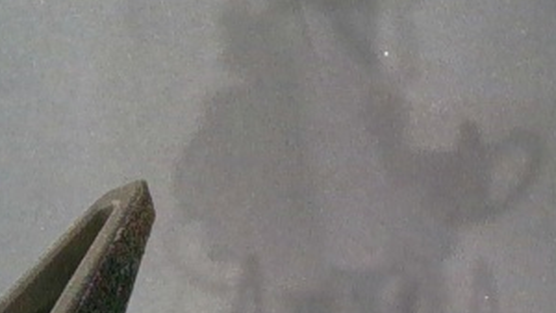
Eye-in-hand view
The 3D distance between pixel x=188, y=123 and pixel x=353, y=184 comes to 7 cm.
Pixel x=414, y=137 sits 25 cm from the camera.
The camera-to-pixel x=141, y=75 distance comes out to 25 cm.
